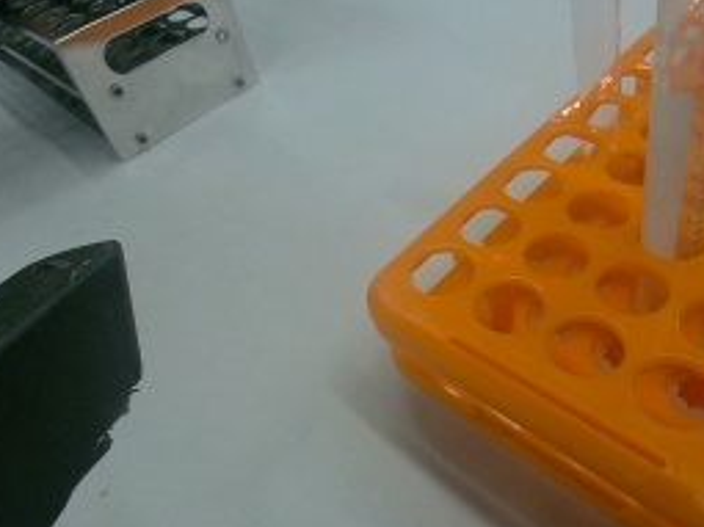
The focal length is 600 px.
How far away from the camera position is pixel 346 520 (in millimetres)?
175

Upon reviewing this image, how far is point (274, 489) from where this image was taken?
188 mm

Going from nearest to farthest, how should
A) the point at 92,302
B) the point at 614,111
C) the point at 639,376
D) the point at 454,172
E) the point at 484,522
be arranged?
the point at 92,302 < the point at 639,376 < the point at 484,522 < the point at 614,111 < the point at 454,172

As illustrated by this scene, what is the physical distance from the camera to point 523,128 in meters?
0.291

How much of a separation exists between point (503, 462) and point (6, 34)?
0.410 metres

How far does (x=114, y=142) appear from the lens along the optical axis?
1.130 feet

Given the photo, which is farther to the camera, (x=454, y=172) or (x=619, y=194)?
(x=454, y=172)

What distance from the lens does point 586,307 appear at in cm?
14.9

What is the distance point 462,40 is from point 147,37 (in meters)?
0.186

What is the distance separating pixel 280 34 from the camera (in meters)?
0.435

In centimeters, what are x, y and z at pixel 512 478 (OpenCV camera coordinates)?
(4.7, 6.3, 17.2)

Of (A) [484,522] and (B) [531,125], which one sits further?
(B) [531,125]

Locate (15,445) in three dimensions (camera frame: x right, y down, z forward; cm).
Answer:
(-3.6, 1.9, 6.6)

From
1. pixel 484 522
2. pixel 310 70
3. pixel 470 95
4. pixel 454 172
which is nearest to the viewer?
pixel 484 522

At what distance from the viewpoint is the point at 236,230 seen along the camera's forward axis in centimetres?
28.6

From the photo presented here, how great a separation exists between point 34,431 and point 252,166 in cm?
26.3

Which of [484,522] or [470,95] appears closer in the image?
[484,522]

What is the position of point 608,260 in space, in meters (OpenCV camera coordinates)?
(0.069, -0.001, 0.158)

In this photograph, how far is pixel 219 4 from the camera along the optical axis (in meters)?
0.349

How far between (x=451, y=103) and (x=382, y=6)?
0.492 ft

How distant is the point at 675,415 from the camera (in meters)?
0.128

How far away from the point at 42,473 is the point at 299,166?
253 millimetres

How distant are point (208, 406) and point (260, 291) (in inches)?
2.18
